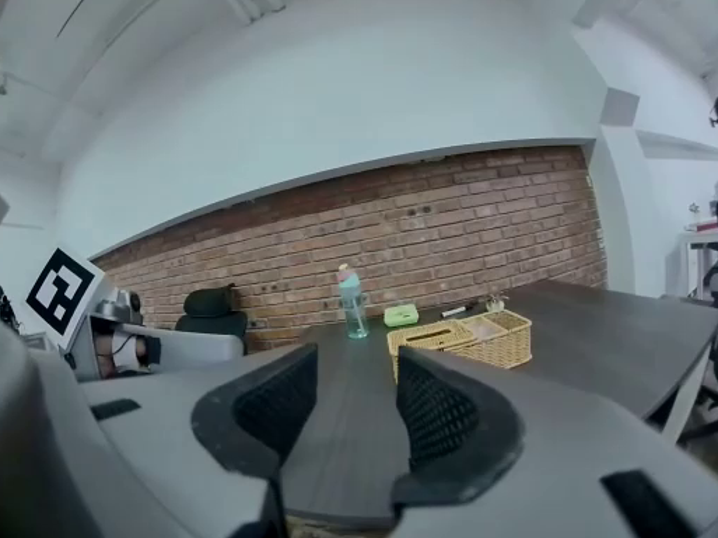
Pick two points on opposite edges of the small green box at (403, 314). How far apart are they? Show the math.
True size ~ 13.8 cm
Endpoints: (383, 318), (418, 312)
Apparent size = sqrt((418 - 383)**2 + (318 - 312)**2) = 36 px
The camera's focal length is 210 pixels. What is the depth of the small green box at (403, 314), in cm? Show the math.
Depth = focal length * true size / apparent size = 210 * 13.8 / 36 = 80.5 cm
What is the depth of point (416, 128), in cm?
82.3
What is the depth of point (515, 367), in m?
0.353
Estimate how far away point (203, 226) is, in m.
1.079
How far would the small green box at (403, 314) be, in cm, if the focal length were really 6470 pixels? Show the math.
Depth = focal length * true size / apparent size = 6470 * 13.8 / 36 = 2480.2 cm
